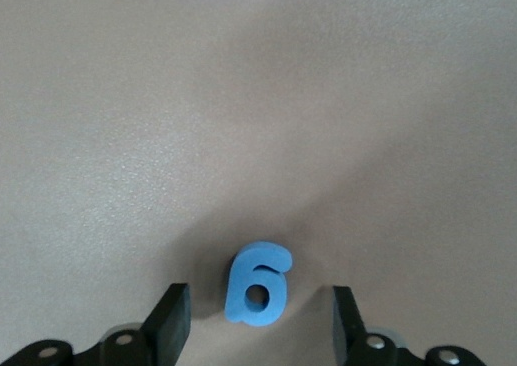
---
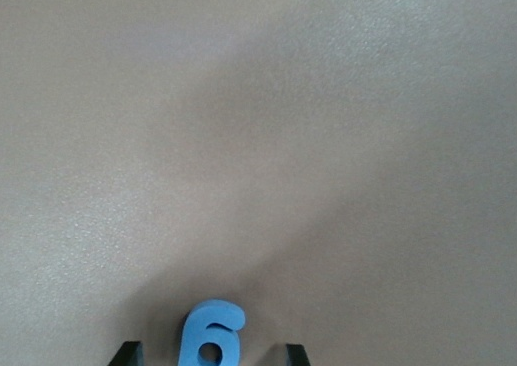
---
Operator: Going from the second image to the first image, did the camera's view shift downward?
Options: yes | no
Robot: yes
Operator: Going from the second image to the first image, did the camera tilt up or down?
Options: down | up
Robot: down
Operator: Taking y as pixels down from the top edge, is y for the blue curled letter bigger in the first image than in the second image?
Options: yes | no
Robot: no
